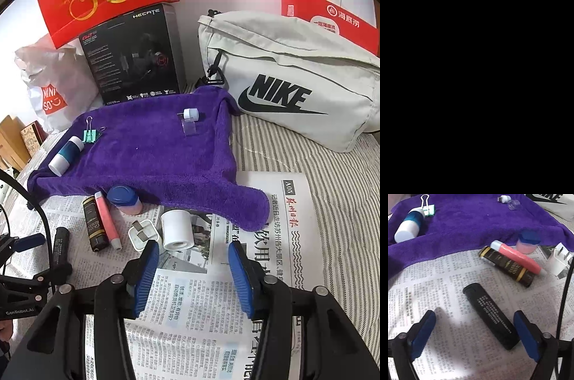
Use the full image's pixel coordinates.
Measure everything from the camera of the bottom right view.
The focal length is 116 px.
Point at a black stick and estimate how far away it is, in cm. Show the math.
Position in the image: (490, 316)
Endpoints: (483, 321), (500, 309)
Apparent size = √((500 - 483)² + (321 - 309)²) = 21 px
True size ≈ 2.1 cm
Depth = focal length · true size / apparent size = 116 · 2.1 / 21 = 11.6 cm
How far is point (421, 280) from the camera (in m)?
0.14
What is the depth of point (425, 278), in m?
0.14
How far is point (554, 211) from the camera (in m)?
0.27
